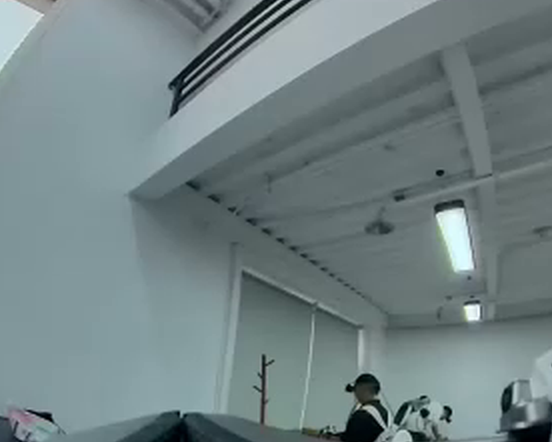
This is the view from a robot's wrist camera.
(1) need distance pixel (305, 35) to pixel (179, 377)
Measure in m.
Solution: 2.502
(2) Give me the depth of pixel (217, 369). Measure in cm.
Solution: 253.0
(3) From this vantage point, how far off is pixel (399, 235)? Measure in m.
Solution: 3.384
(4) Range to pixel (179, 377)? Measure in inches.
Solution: 85.5
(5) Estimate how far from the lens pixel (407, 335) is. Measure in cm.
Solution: 603.3
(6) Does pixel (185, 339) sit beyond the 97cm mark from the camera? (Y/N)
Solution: Y
